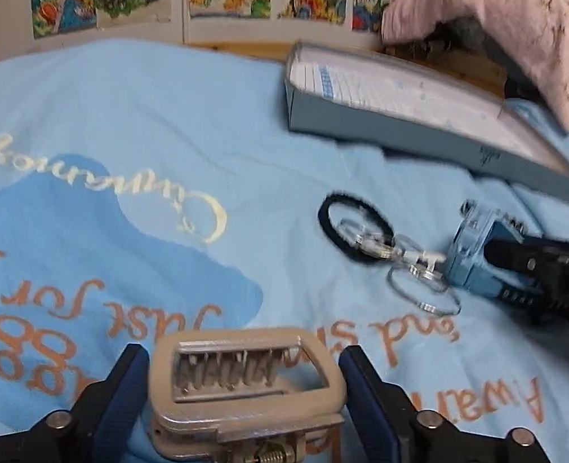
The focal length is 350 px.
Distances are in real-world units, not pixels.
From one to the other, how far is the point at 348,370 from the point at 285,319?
0.05 m

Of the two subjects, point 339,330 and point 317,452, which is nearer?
point 317,452

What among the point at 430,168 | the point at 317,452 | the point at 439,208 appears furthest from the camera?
the point at 430,168

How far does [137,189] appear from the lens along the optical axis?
18.3 centimetres

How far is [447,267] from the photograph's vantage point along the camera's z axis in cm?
18.7

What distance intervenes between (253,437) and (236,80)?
32.5 centimetres

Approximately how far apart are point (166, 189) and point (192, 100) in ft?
0.40

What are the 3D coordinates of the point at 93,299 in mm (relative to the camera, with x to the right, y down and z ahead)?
(-74, 26, 119)

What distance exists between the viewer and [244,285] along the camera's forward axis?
0.524 ft

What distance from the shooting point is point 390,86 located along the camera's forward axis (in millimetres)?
435

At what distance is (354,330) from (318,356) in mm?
40

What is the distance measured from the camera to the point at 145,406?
8.8 centimetres

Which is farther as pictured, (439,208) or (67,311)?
(439,208)

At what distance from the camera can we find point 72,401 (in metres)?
0.08

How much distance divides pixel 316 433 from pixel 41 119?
243 millimetres

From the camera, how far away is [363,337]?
0.451ft

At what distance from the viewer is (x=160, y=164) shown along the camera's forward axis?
8.11 inches

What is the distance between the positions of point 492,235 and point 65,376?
0.22 m

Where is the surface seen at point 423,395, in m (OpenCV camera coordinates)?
(0.052, 0.057, 0.108)

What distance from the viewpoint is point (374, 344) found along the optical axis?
134mm

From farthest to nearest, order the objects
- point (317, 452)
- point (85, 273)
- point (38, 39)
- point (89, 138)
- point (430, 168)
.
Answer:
point (38, 39) > point (430, 168) > point (89, 138) > point (85, 273) > point (317, 452)

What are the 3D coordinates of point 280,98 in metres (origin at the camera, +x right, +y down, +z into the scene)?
(-0.002, -0.131, 0.326)

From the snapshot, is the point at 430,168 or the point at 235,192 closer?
the point at 235,192
